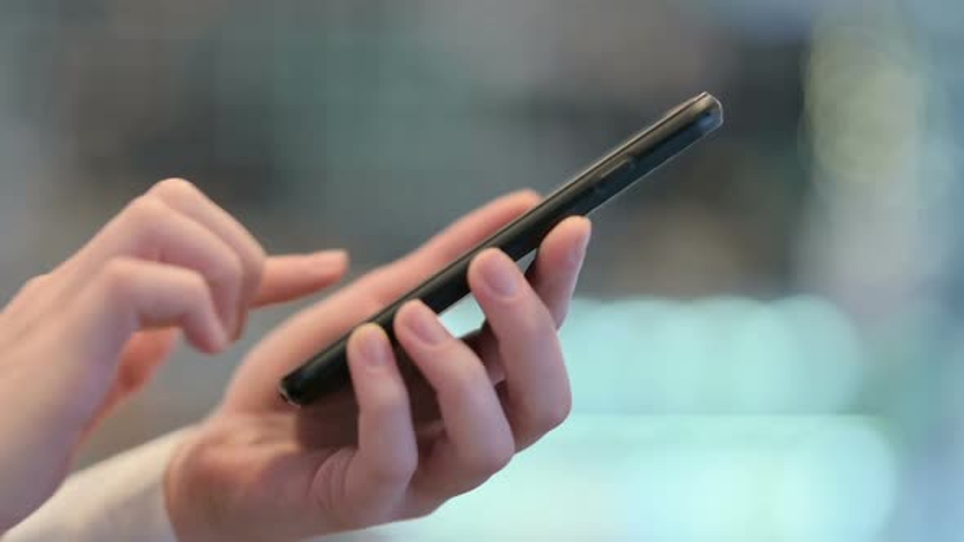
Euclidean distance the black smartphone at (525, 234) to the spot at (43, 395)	5in
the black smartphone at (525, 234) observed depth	15in
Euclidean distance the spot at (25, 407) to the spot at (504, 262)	5in
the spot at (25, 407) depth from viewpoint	14in
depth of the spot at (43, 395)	14in
